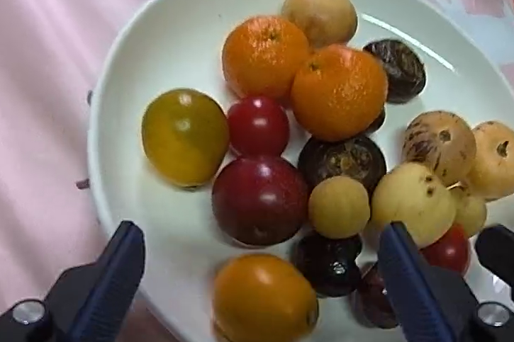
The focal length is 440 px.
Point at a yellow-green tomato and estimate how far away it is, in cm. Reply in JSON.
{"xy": [183, 137], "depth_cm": 17.7}
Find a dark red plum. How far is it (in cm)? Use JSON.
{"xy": [260, 200], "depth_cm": 16.9}
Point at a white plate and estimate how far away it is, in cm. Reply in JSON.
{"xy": [147, 62], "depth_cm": 21.0}
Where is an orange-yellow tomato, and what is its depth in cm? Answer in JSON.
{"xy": [265, 301], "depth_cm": 14.7}
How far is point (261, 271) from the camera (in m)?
0.154
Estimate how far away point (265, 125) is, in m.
0.197
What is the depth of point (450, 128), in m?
0.212
